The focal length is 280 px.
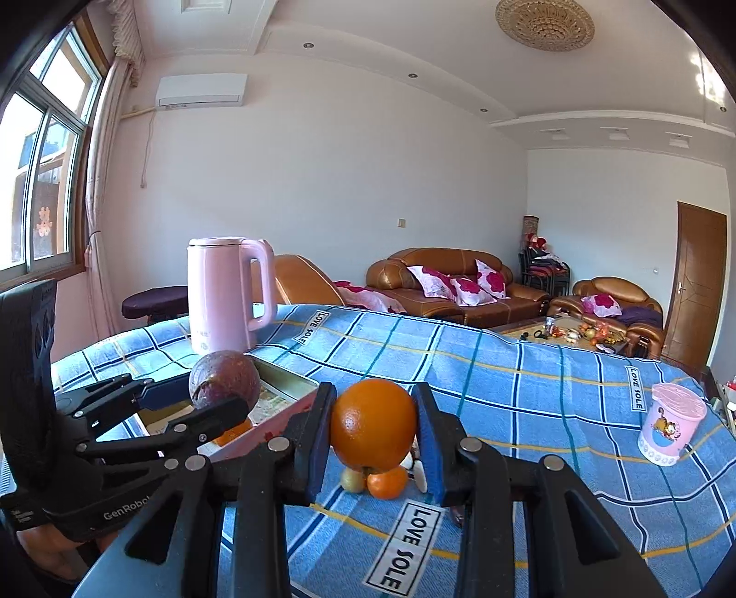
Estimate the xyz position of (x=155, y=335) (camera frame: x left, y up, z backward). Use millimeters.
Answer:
(446, -39, -459)

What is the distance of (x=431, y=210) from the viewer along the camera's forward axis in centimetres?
301.2

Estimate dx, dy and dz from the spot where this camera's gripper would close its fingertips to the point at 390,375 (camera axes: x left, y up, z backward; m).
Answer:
(-0.028, -0.053, -0.299)

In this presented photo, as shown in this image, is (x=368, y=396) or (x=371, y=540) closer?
(x=368, y=396)

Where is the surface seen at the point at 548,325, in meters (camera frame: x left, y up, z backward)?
(-1.151, -0.059, -1.582)

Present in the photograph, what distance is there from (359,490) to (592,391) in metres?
0.383

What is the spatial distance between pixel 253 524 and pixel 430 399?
7.6 centimetres

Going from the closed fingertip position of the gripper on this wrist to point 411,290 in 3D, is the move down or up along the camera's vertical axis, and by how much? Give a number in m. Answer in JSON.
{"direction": "up", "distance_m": 0.275}

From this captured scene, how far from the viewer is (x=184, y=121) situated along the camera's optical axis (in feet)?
5.081

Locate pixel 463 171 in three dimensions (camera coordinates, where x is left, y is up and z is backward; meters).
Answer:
(-1.171, 1.843, -3.119)

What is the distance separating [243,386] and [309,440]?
4.02 inches

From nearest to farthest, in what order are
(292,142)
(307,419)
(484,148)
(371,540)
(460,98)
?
(307,419) < (371,540) < (292,142) < (460,98) < (484,148)

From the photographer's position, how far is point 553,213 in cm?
354.8

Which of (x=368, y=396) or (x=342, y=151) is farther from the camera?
(x=342, y=151)

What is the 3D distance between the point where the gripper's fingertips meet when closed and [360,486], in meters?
0.143

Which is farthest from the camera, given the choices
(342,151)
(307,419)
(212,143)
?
(342,151)

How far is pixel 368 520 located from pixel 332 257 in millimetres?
2522

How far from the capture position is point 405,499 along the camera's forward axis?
216 mm

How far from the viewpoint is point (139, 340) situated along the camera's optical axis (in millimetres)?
422

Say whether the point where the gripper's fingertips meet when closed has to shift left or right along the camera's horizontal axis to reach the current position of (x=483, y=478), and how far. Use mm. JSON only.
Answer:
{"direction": "right", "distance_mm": 28}

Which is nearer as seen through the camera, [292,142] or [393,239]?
[292,142]

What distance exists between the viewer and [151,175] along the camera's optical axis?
5.101 ft

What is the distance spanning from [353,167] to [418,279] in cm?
125.7

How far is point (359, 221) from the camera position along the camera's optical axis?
2.628m

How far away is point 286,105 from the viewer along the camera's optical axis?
6.383 feet

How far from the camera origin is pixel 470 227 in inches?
132.49

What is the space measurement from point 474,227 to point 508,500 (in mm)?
3784
